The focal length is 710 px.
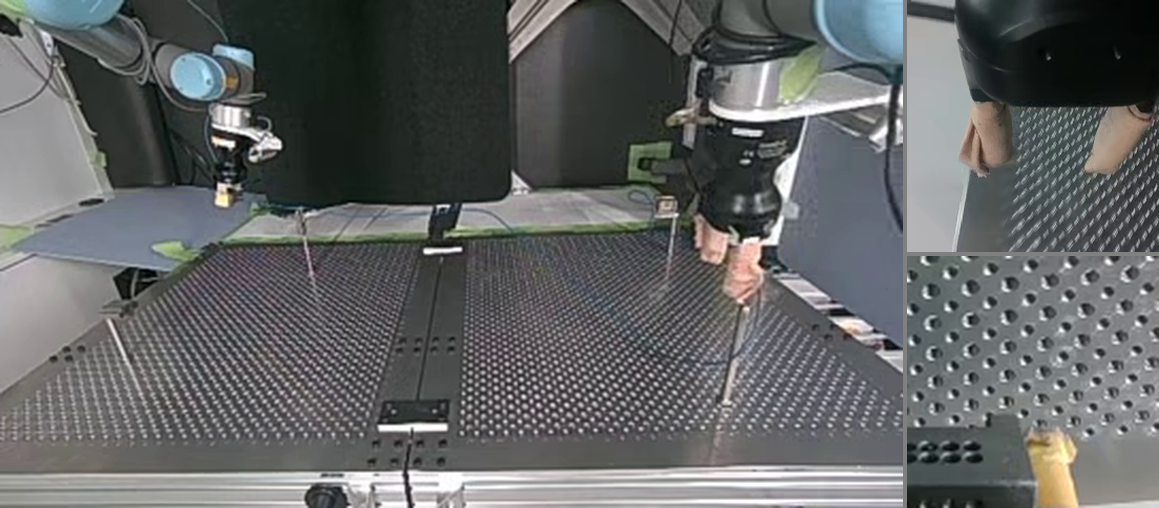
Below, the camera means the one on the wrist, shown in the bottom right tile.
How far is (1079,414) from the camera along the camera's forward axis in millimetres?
434

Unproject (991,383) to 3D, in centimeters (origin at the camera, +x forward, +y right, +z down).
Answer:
(40.1, -2.3, 0.1)

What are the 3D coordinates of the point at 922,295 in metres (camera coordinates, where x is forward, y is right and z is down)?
(0.355, -0.055, -0.044)

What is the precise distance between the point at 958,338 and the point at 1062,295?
0.058m

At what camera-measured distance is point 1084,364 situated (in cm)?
41.2

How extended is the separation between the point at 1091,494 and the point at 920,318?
0.593ft

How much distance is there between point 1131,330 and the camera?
40.4cm

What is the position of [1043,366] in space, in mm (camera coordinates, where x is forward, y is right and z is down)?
(402, 6, -9)

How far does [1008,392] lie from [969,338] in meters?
0.045

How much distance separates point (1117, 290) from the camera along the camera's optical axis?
38.2 centimetres

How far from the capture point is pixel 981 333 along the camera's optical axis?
1.241ft

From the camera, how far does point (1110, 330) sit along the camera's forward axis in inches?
15.73

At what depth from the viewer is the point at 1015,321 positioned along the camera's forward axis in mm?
379

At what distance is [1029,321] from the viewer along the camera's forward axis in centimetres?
38.0

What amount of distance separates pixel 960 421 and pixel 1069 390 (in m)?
0.065

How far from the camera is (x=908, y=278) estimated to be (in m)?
0.350
